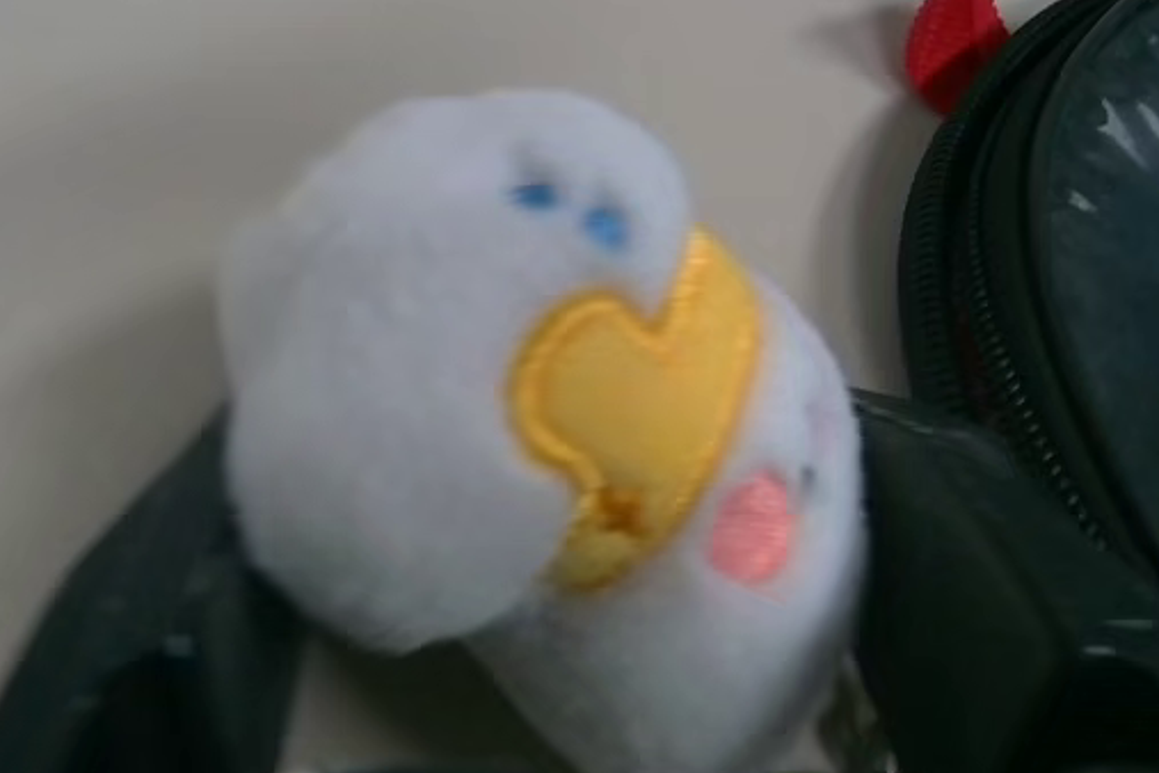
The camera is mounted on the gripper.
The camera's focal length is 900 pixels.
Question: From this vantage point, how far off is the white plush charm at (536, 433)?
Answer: About 2.6 in

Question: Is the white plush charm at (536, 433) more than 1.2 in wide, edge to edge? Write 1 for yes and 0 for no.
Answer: 1

